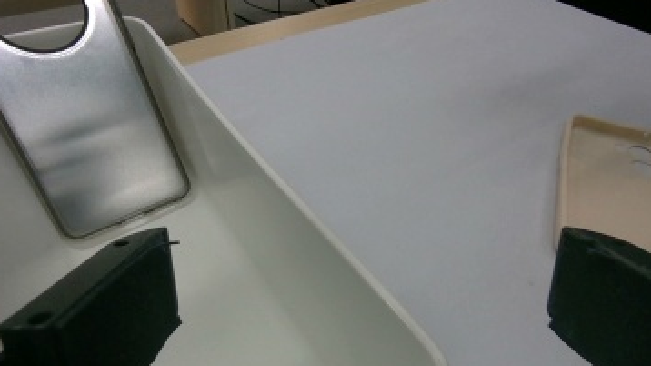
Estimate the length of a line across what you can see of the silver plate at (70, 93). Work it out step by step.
True span ≈ 7.9 cm
Edge pixels: (5, 127), (135, 58)
Span in the image = √((135 - 5)² + (127 - 58)²) = 147 px
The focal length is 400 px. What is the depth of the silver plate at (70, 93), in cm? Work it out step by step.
Depth = focal length × true span / span in the image = 400 × 7.9 / 147 = 21.5 cm
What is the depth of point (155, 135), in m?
0.25
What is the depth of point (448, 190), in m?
0.29
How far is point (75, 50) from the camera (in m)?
0.22
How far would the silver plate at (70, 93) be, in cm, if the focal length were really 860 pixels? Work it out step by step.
Depth = focal length × true span / span in the image = 860 × 7.9 / 147 = 46.2 cm
